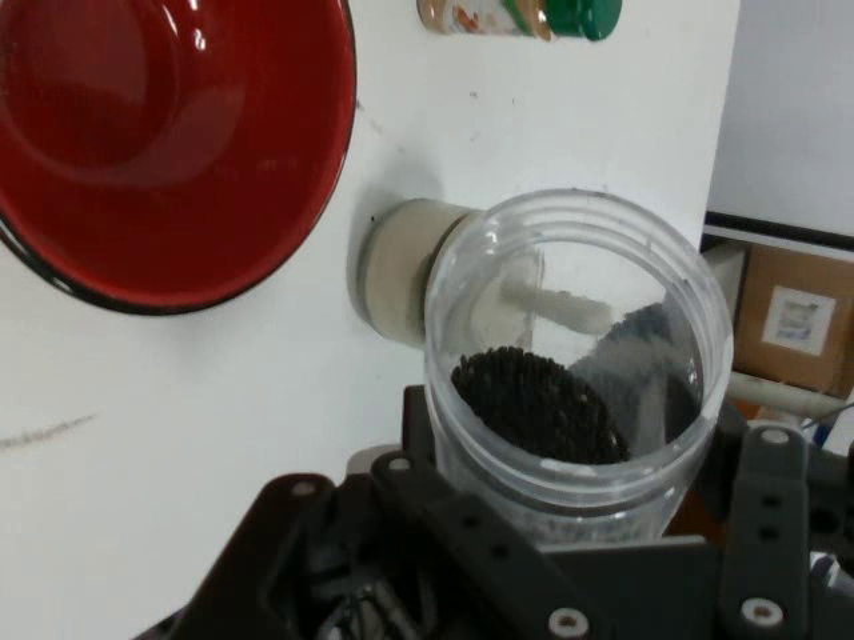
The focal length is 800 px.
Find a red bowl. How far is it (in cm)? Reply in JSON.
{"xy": [176, 130], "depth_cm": 32.2}
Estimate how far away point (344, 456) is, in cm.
47.8
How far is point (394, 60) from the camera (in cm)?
42.5
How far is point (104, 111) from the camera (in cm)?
30.1
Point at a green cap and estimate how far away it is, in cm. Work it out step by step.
Pixel: (594, 26)
Edges: (547, 20), (617, 20)
Size in the image = 617 - 547 = 70 px
Real size: about 3.3 cm
Distance from the camera = focal length * real size / size in the image = 800 * 3.3 / 70 = 37.7 cm
